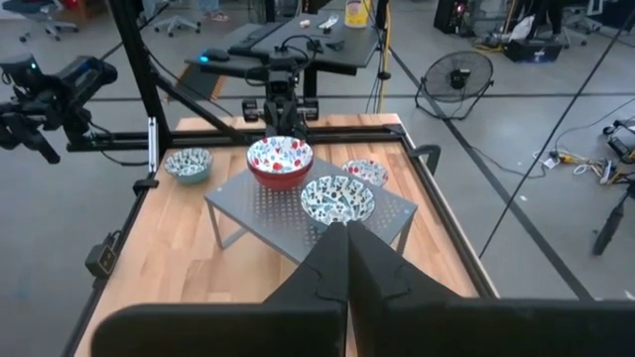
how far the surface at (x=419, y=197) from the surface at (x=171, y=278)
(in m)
0.604 metres
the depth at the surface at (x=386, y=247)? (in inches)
3.3 inches
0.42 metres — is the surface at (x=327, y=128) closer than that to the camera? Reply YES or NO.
NO
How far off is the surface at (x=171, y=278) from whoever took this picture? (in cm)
63.0 centimetres
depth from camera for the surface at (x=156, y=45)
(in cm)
405.9 centimetres
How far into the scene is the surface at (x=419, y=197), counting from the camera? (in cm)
82.8 centimetres
